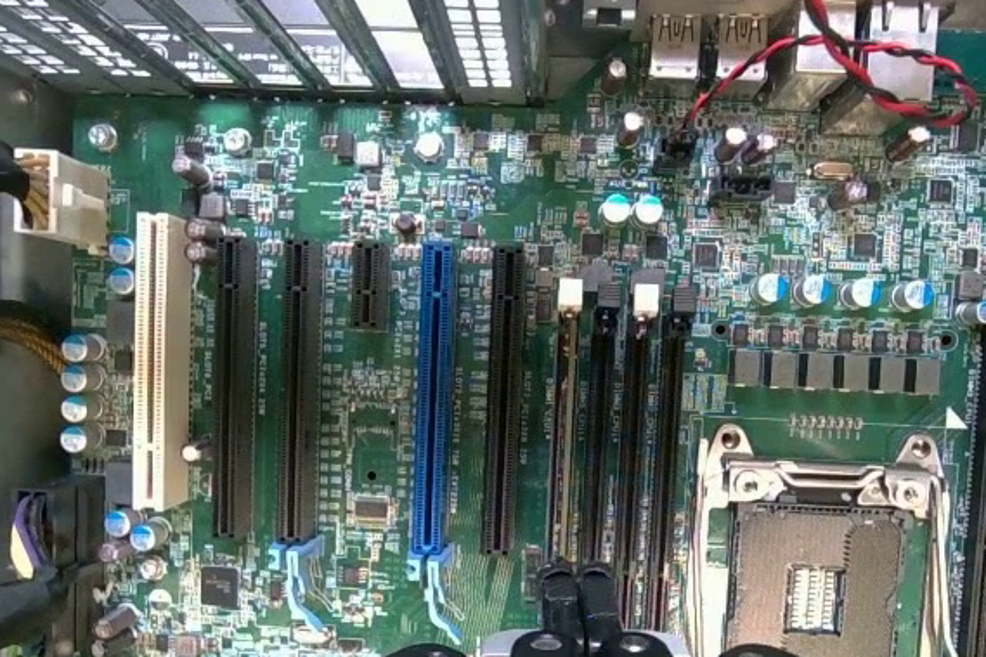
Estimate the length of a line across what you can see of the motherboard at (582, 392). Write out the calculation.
Physical span ≈ 27.1 cm
Endpoints: (73, 427), (980, 365)
Span in the image = √((980 - 73)² + (427 - 365)²) = 909 px
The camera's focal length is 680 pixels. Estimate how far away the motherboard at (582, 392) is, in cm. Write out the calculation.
Distance from the camera = focal length · physical span / span in the image = 680 · 27.1 / 909 = 20.3 cm
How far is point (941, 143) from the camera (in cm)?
19.7
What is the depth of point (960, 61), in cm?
18.8
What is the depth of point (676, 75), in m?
0.184
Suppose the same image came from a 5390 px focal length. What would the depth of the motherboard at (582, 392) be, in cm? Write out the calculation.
Distance from the camera = focal length · physical span / span in the image = 5390 · 27.1 / 909 = 160.7 cm
